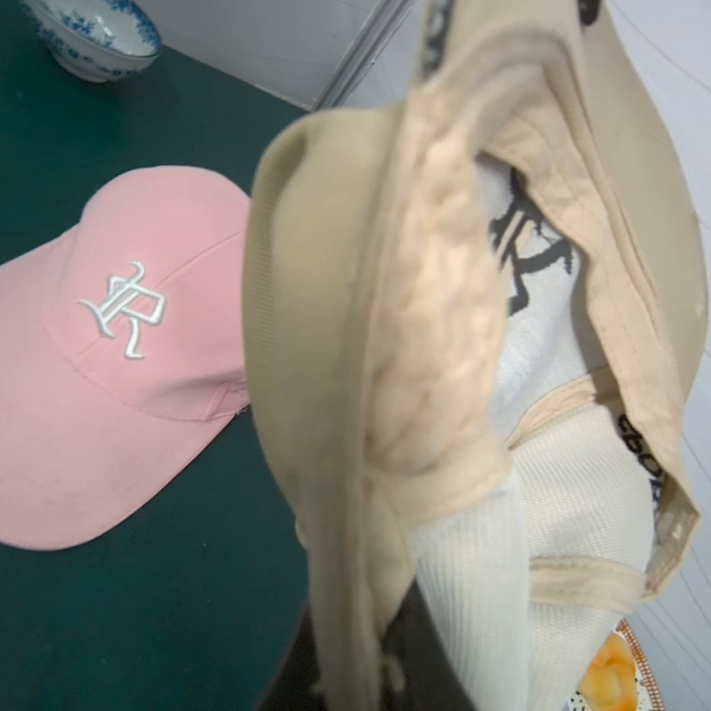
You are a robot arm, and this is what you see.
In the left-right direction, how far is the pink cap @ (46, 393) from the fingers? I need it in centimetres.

left 18.5 cm

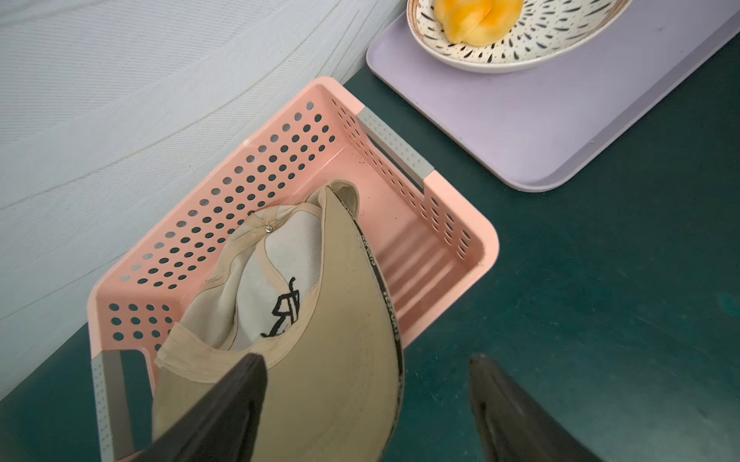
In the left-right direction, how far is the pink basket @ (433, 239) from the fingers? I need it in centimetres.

right 6.1 cm

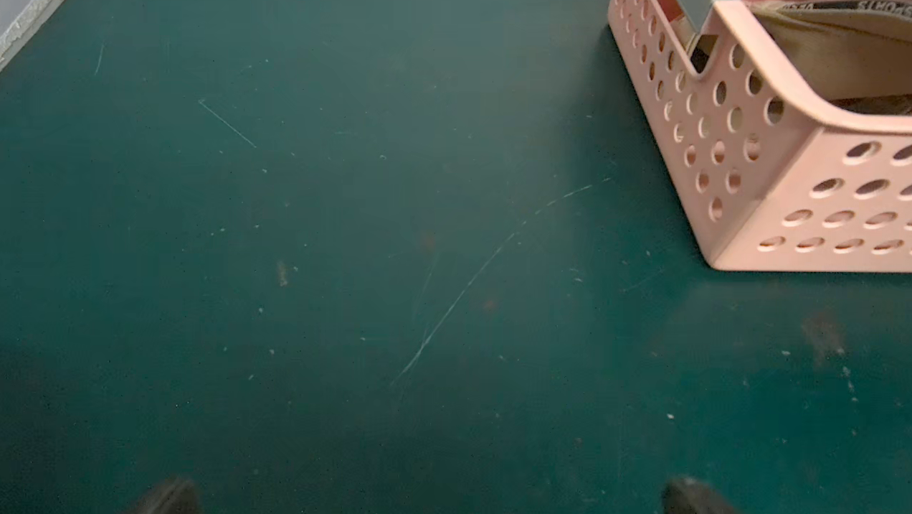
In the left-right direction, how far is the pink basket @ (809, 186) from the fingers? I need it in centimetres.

right 12.8 cm

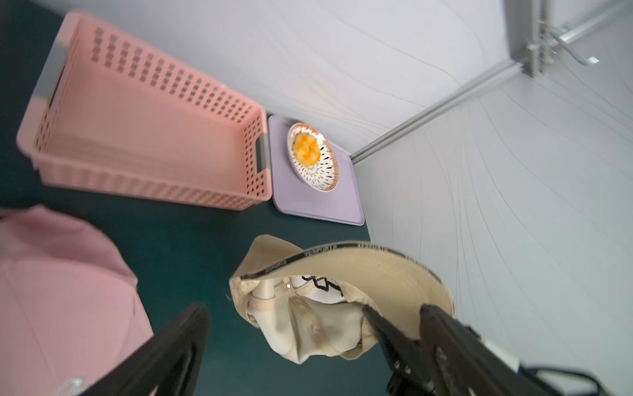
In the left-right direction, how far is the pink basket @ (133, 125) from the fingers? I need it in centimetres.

left 29.4 cm

